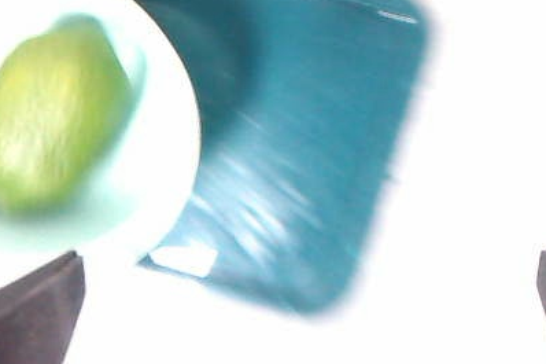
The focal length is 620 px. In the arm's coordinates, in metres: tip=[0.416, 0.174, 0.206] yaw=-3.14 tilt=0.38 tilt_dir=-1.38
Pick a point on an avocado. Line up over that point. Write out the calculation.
Avocado: pixel (47, 120)
Going straight down, the gripper lands at: (337, 185)
Gap right in the picture ≈ -0.108 m
Gap up in the picture ≈ 0.028 m
Picture right, in the arm's axes = (cos(yaw), sin(yaw)) = (cos(-3.14), sin(-3.14)) = (-1.000, -0.002)
Picture up, in the arm's axes = (-sin(yaw), cos(yaw)) = (0.002, -1.000)
Move = gap right × picture right + gap up × picture up = -0.108 × (-1.000, -0.002) + 0.028 × (0.002, -1.000) = (0.108, -0.028) m
Goal = tip + move = (0.416, 0.174) + (0.108, -0.028) = (0.524, 0.146) m
Distance to move = √(0.108² + (-0.028)²) = 0.112 m
Lined up before the move (within 0.02 m)? 0.112 ≥ 0.02, so no
